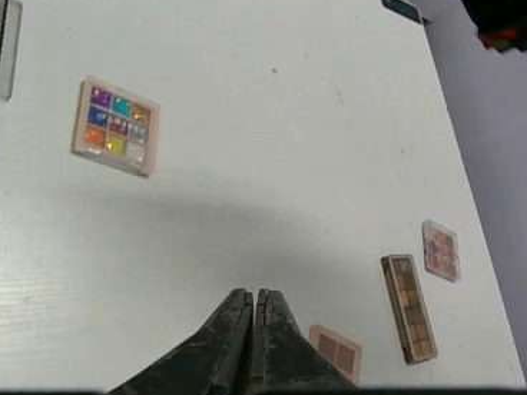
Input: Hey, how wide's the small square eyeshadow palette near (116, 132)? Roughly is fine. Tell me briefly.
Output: Around 7 cm, I'd say.
